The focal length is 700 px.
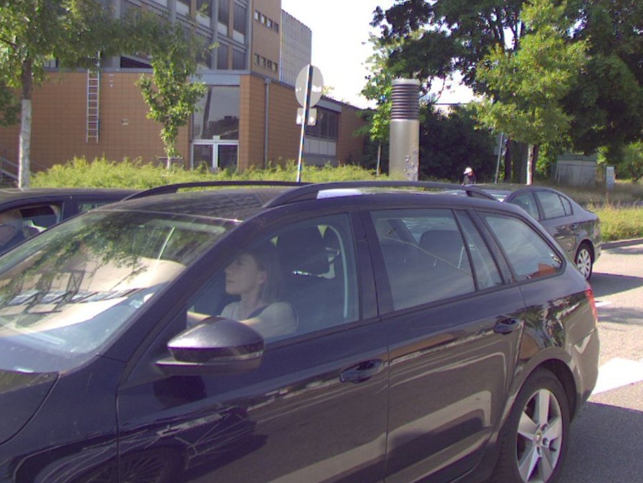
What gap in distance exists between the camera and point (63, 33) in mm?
6959

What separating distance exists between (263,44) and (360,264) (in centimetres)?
5941

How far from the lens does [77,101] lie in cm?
2783

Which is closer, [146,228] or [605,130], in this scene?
[146,228]

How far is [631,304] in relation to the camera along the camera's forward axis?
892 cm

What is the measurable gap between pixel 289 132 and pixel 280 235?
28.4 m

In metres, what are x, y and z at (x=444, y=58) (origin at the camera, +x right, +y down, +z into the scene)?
(7.72, -11.22, 44.28)

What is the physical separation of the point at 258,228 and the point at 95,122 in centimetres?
2728

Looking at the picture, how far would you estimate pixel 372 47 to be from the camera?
254ft

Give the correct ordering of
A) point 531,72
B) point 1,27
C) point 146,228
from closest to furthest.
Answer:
point 146,228, point 1,27, point 531,72

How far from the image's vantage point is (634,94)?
3283 centimetres

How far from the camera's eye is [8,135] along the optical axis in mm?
28444

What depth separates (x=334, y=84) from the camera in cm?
7590

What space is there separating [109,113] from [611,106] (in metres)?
25.7

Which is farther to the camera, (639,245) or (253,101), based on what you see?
(253,101)

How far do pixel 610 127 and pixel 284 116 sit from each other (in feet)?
64.1

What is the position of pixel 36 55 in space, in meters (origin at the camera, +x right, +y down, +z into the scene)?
(-3.34, -2.10, 7.87)

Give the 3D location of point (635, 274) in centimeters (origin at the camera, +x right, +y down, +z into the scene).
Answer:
(497, 48, 1157)

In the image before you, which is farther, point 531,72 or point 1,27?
point 531,72

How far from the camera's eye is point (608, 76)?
31.9m

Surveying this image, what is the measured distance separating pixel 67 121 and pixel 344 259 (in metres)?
26.5

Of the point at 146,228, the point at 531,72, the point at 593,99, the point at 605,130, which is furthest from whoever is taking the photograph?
the point at 605,130

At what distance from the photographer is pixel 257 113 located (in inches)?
1079
